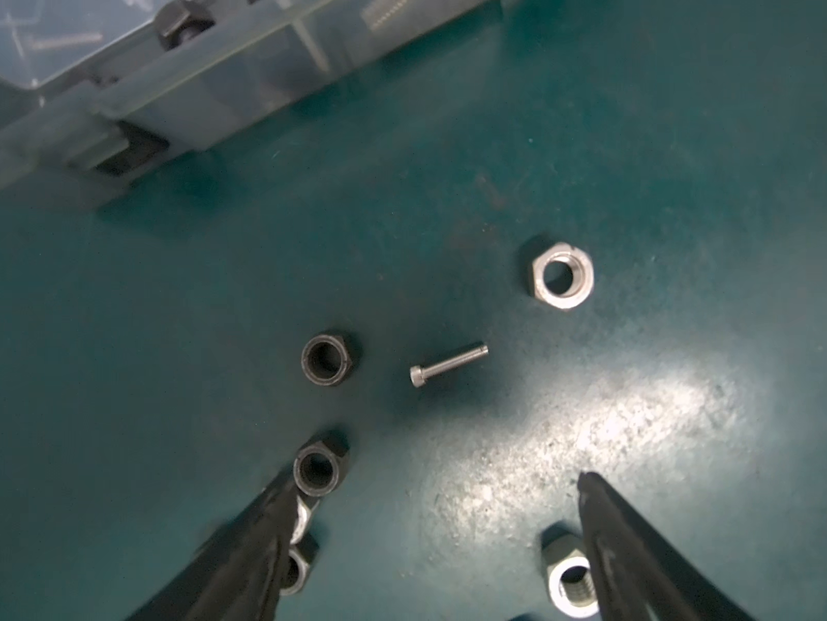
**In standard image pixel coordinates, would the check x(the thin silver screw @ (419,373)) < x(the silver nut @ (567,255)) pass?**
yes

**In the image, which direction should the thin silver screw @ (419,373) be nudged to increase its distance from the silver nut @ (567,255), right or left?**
left

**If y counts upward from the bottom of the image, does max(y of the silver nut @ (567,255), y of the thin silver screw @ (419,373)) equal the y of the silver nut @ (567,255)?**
yes

